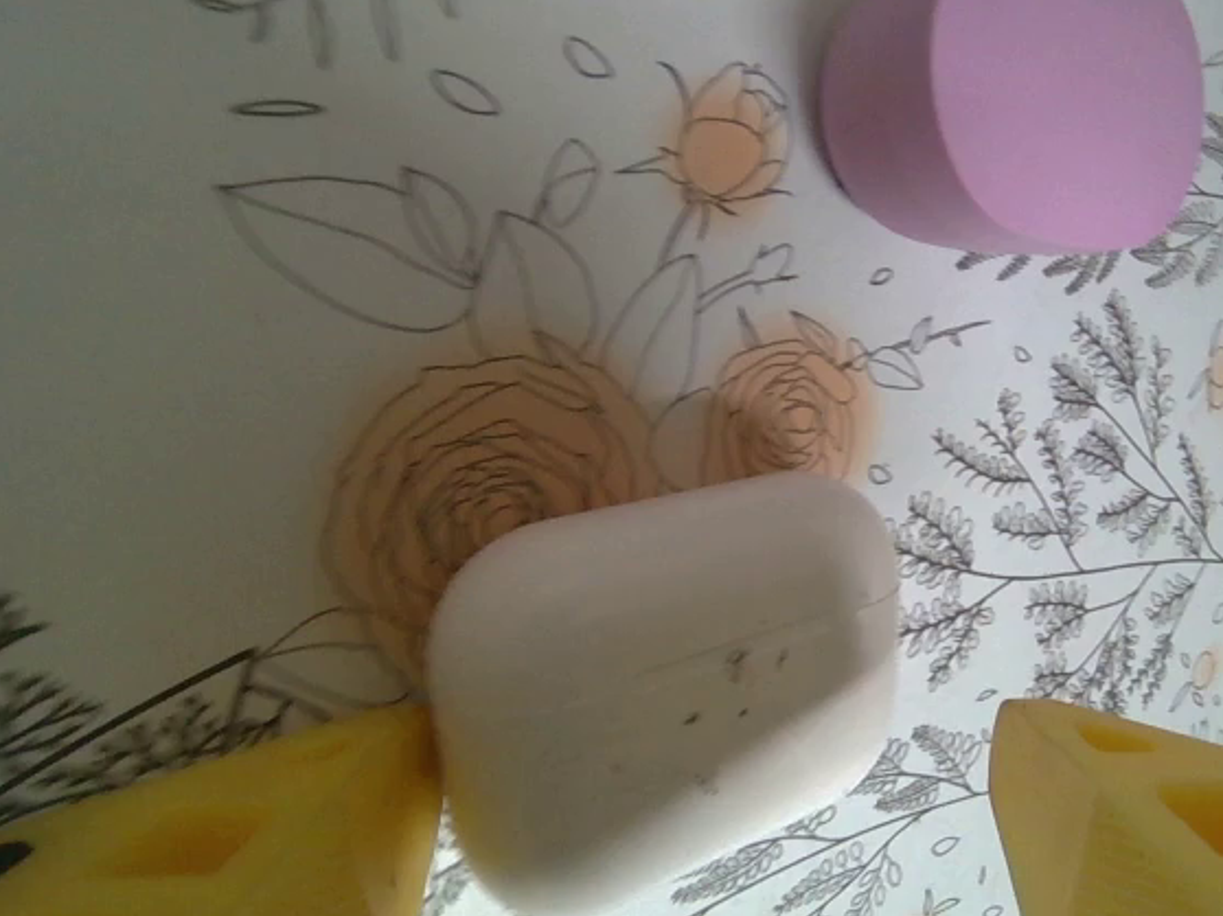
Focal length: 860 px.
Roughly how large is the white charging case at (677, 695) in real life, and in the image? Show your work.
Physical span ≈ 5.3 cm
Edge pixels: (439, 743), (894, 652)
Span in the image = sqrt((894 - 439)^2 + (743 - 652)^2) = 464 px
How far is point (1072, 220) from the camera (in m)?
0.114
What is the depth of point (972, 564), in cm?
14.6
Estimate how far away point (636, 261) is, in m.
0.105
